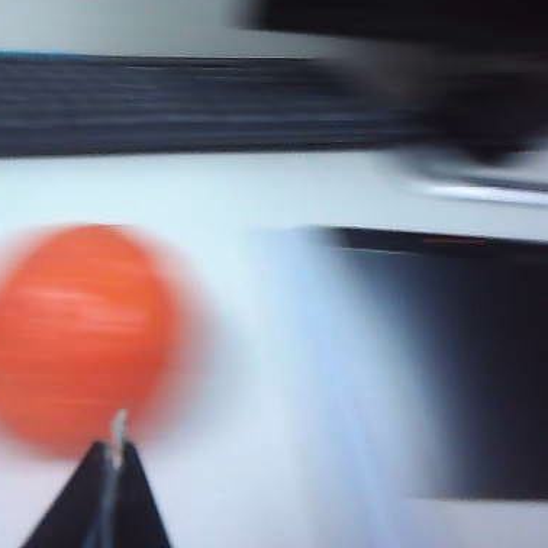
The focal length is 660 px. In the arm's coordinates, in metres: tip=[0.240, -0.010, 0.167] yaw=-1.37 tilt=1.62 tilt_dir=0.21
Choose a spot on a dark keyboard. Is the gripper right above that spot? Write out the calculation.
Dark keyboard: pixel (25, 103)
Spot straight below the gripper: below the image
Error right in the image: about -0.082 m
Error up in the image: about 0.314 m
Image right, in the arm's axes = (cos(yaw), sin(yaw)) = (cos(-1.37), sin(-1.37)) = (0.199, -0.980)
Image up, in the arm's axes = (-sin(yaw), cos(yaw)) = (0.980, 0.199)
Move = error right * image right + error up * image up = -0.082 * (0.199, -0.980) + 0.314 * (0.980, 0.199) = (0.291, 0.143) m
Goal = tip + move = (0.240, -0.010) + (0.291, 0.143) = (0.531, 0.133) m
Length of the move = sqrt(0.291^2 + 0.143^2) = 0.324 m
Lined up (within 0.02 m)? 0.324 >= 0.02, so no
